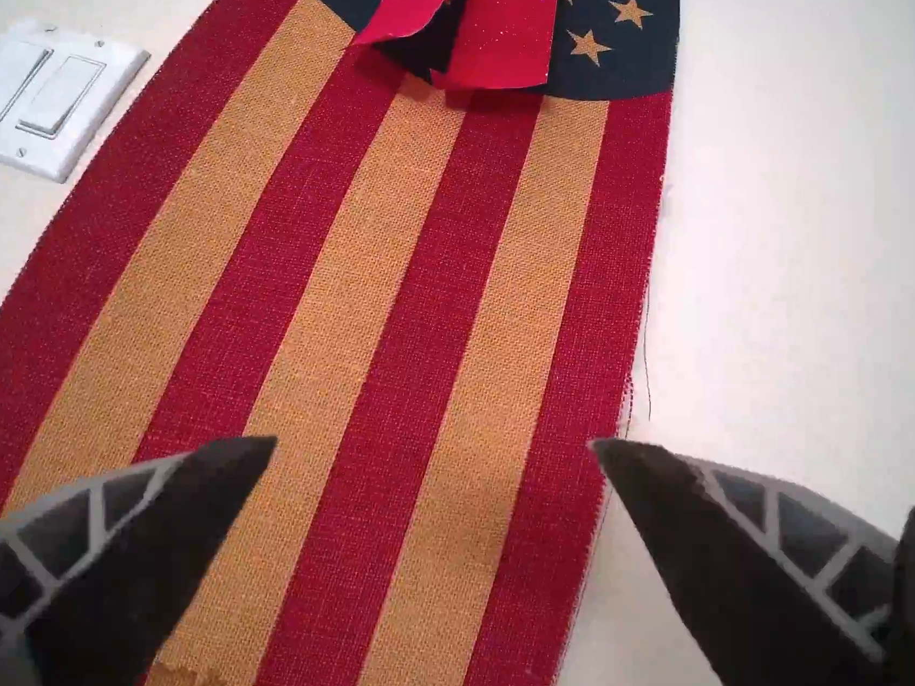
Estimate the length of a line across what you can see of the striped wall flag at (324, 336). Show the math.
True size: about 33.3 cm
Edges: (35, 248), (615, 426)
Size in pixels = sqrt((615 - 35)^2 + (426 - 248)^2) = 607 px
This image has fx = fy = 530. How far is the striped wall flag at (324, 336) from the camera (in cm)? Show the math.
Depth = focal length * true size / size in pixels = 530 * 33.3 / 607 = 29.1 cm
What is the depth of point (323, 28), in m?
0.360
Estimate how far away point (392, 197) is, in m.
0.320
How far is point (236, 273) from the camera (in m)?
0.293
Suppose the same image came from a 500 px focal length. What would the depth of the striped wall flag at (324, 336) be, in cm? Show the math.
Depth = focal length * true size / size in pixels = 500 * 33.3 / 607 = 27.4 cm
